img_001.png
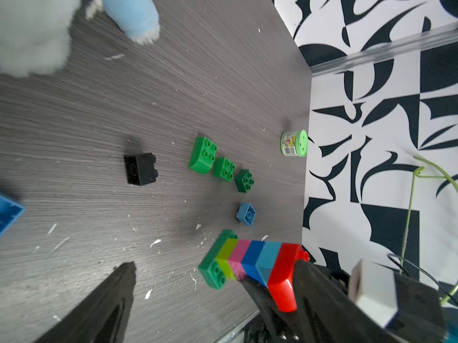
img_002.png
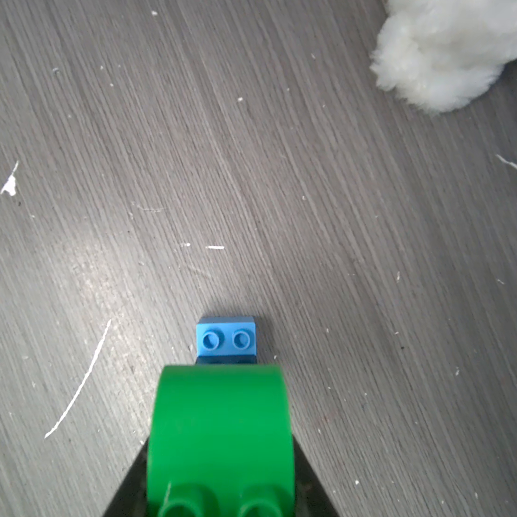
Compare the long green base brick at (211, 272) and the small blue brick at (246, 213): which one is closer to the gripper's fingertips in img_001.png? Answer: the long green base brick
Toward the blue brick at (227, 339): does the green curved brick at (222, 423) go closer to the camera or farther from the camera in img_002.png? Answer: farther
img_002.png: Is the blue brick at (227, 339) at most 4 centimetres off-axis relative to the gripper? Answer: yes
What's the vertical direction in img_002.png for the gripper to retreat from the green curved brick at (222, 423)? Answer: down
